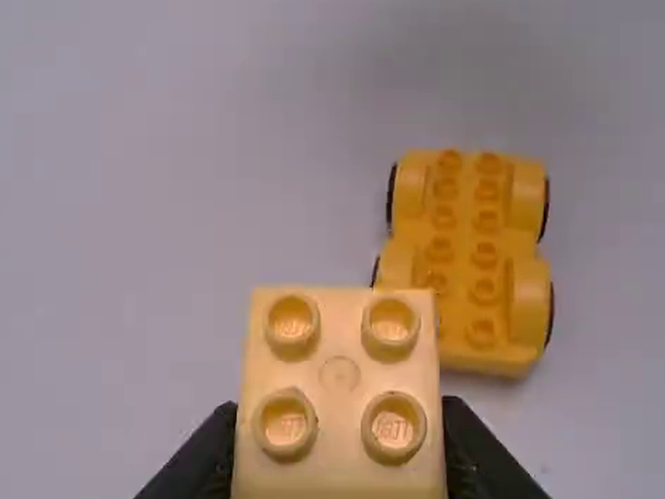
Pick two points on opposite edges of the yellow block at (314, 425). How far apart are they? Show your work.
True size ≈ 3.1 cm
Edges: (237, 425), (441, 425)
Size in the image = 441 - 237 = 204 px
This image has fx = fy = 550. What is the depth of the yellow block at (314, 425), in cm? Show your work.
Distance from the camera = focal length * true size / size in the image = 550 * 3.1 / 204 = 8.4 cm
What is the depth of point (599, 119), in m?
0.268
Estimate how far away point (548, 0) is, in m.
0.343
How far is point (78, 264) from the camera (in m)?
0.232
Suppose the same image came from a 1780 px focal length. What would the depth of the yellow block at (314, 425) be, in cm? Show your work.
Distance from the camera = focal length * true size / size in the image = 1780 * 3.1 / 204 = 27.0 cm
